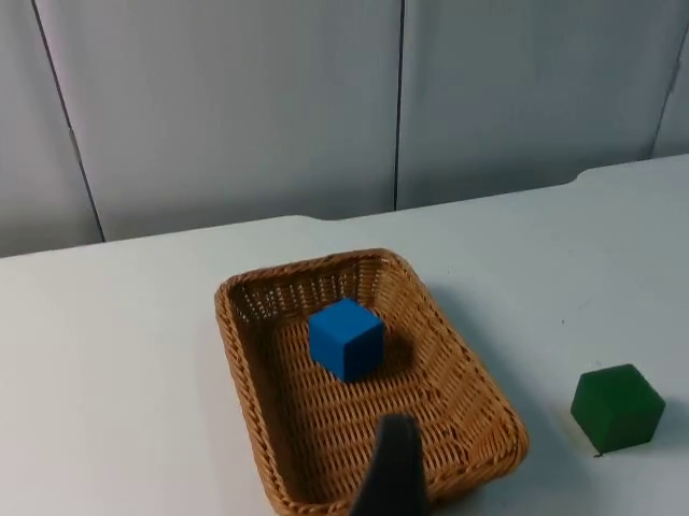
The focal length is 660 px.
**In this image, which is closer: point (571, 466) or point (405, 356)?**
point (571, 466)

**Compute the depth difference, point (593, 160) minus point (533, 246). Give it in m.**
0.190 m

**At what distance from the camera does point (301, 75) appear? Give it in m.**
0.802 m

